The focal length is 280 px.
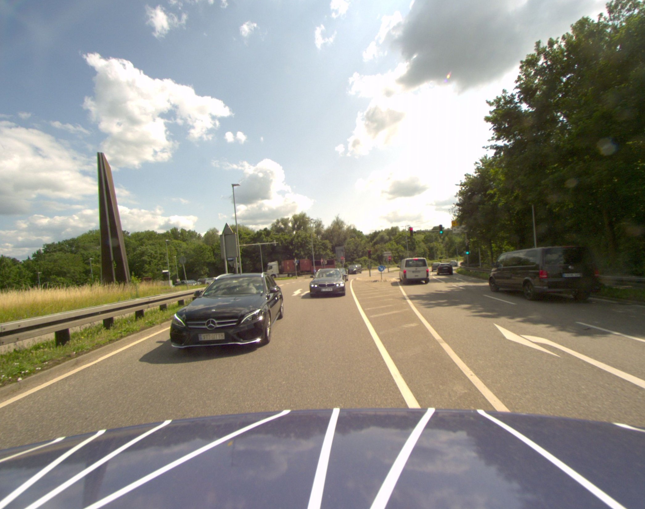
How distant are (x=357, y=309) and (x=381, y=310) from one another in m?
0.95

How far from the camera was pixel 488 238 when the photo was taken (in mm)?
34239

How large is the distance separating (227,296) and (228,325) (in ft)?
7.58

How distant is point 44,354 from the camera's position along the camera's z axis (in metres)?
5.38

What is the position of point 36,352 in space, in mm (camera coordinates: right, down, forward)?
(-5792, 2017, 5947)

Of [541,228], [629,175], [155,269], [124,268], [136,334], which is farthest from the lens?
[155,269]

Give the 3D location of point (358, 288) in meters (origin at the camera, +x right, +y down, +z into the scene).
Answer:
(2.57, 2.45, 19.57)

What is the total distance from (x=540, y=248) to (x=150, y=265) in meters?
88.5

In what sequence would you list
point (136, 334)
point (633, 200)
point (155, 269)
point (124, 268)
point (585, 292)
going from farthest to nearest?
point (155, 269) → point (124, 268) → point (633, 200) → point (585, 292) → point (136, 334)

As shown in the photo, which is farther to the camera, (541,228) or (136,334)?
(541,228)

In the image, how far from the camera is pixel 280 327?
313 inches

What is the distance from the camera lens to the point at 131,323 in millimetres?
8383

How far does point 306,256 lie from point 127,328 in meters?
65.9

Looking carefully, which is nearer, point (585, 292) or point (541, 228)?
point (585, 292)

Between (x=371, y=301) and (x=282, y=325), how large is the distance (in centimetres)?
546

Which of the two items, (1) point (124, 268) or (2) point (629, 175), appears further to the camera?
(1) point (124, 268)

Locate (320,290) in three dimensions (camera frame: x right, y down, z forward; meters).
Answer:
(-0.03, 1.79, 13.62)

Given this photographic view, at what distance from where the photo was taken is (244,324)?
5334mm

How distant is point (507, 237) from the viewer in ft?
84.9

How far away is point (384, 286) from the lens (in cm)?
2000

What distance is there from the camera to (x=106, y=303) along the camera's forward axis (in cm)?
1620

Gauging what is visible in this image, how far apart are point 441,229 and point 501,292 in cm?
2395

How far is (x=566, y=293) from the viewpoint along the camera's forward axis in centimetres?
830
